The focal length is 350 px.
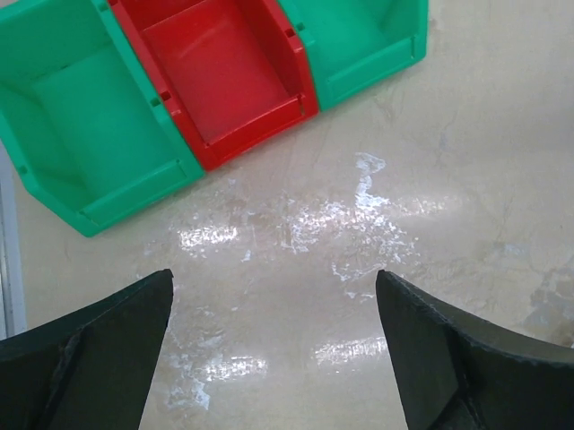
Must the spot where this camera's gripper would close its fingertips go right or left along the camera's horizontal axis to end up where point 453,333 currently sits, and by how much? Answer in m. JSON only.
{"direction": "right", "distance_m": 0.046}

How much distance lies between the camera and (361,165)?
0.36 m

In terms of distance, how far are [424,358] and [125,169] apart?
32.8 centimetres

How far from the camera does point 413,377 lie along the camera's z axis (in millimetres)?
105

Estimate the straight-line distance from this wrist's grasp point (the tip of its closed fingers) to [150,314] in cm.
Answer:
5.0

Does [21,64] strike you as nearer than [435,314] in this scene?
No

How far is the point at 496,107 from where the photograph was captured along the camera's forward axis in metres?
0.37

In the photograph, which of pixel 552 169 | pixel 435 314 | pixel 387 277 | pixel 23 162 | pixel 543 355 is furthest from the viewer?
pixel 552 169

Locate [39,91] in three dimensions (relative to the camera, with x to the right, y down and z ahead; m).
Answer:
(-0.251, -0.125, 0.342)

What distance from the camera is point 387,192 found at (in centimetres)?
35.6

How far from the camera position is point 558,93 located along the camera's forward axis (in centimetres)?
37.4

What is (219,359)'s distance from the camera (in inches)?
13.19

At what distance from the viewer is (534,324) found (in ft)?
1.16

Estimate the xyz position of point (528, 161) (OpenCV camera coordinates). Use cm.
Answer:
(25.0, -6.0, 36.7)

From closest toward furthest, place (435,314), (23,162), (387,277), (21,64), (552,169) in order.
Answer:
(435,314), (387,277), (23,162), (21,64), (552,169)

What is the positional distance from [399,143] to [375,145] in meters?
0.03

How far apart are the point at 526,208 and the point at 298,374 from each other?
290mm

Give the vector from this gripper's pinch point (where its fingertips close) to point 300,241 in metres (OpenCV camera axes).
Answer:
(0.015, -0.001, 0.199)

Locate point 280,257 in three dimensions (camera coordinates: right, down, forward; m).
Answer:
(-0.012, 0.039, 0.345)

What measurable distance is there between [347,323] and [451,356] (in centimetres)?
27.5

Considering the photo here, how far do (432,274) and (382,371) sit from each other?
108 millimetres

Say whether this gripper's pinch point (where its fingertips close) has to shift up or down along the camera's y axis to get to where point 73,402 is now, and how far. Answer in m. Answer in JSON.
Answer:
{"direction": "down", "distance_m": 0.019}

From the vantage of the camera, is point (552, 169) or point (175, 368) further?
point (552, 169)

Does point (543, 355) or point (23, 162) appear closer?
point (543, 355)

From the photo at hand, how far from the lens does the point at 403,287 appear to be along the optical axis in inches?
4.64

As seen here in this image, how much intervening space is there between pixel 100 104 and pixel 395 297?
1.140 feet

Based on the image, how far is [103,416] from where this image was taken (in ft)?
0.30
